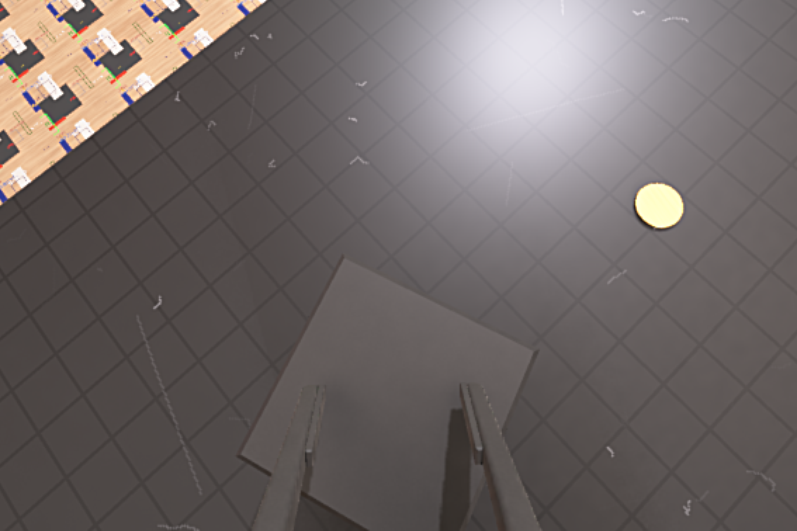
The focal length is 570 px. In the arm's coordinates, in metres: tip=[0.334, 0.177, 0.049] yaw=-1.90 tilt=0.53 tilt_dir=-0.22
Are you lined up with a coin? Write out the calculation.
Coin: pixel (658, 205)
Spot straight below the gripper: (394, 389)
Offset right in the picture ≈ 0.103 m
Offset up in the picture ≈ 0.067 m
Picture right, in the arm's axes = (cos(yaw), sin(yaw)) = (cos(-1.90), sin(-1.90)) = (-0.323, -0.946)
Picture up, in the arm's axes = (-sin(yaw), cos(yaw)) = (0.946, -0.323)
Move = offset right × picture right + offset up × picture up = 0.103 × (-0.323, -0.946) + 0.067 × (0.946, -0.323) = (0.030, -0.119) m
New position = tip + move = (0.334, 0.177) + (0.030, -0.119) = (0.364, 0.058) m
Distance to move = √(0.030² + (-0.119)²) = 0.123 m
Lined up (within 0.02 m)? 0.123 ≥ 0.02, so no
